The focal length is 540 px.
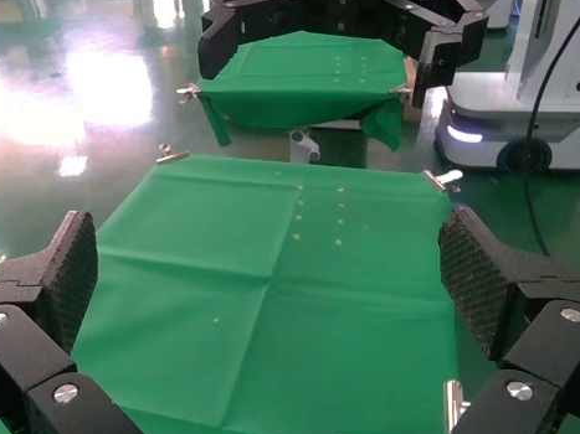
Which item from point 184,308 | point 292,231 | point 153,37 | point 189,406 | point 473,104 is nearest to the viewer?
point 189,406

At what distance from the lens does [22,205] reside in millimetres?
1909

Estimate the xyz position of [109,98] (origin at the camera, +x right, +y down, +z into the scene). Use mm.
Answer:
(-942, -620, 2725)

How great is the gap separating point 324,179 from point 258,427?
1.970ft

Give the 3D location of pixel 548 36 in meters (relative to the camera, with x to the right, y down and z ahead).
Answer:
(0.715, -0.506, 1.565)

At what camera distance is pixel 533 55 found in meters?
1.621

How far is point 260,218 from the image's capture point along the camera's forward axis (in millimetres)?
1001

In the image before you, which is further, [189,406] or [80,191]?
[80,191]

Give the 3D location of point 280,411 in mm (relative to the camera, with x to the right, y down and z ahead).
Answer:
(-14, 236, 665)

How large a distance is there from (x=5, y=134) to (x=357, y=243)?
2072 millimetres

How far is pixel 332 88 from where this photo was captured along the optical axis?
158.3 cm

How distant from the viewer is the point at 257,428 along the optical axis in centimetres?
64.3

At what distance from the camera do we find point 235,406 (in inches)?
26.20

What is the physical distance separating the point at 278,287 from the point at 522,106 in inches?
48.43

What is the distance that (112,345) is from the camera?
2.372ft

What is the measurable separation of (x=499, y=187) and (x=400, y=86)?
47.3cm

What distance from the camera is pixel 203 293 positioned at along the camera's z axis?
0.825 meters

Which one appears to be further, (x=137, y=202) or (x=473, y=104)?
(x=473, y=104)

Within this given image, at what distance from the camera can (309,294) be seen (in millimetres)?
841

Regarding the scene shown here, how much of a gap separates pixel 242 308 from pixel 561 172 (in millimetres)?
1463

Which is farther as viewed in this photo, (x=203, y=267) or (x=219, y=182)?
(x=219, y=182)

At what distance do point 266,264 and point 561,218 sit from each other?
1.120 metres

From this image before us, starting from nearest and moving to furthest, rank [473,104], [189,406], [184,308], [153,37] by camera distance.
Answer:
[189,406], [184,308], [473,104], [153,37]
